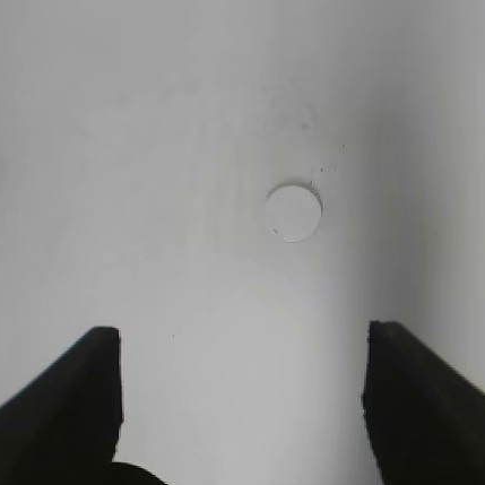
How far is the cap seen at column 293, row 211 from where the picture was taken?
~375 mm
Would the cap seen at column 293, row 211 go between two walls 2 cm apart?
no
